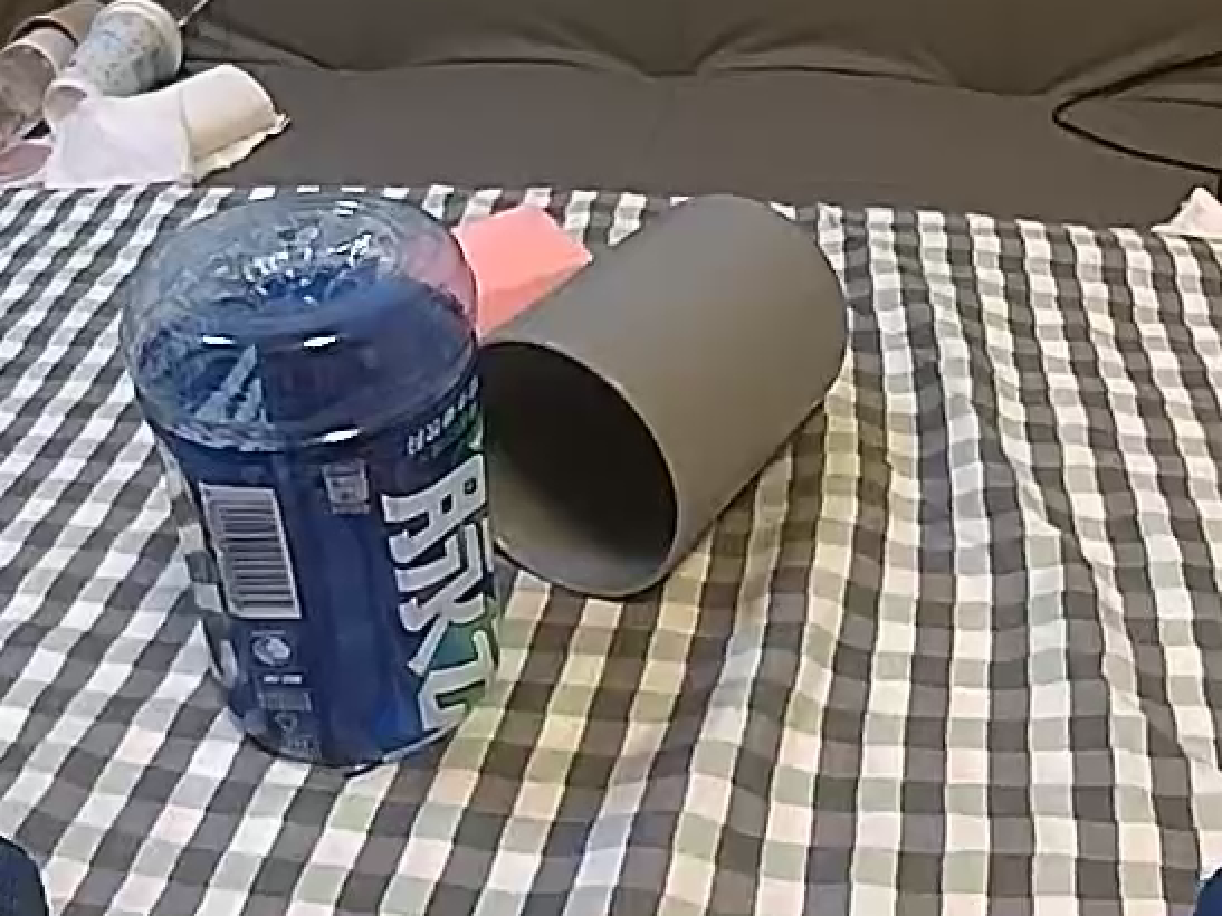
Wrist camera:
Prompt: With pixel x growing to the right, is the x of the blue bottle at (322, 481) minus the x of the grey cup negative or positive?
[A] positive [B] negative
Response: [B] negative

Prompt: Which of the blue bottle at (322, 481) or the grey cup could be slid right, as the camera sees it, without getting any closer to the other?
[A] the blue bottle [B] the grey cup
Response: [B] the grey cup

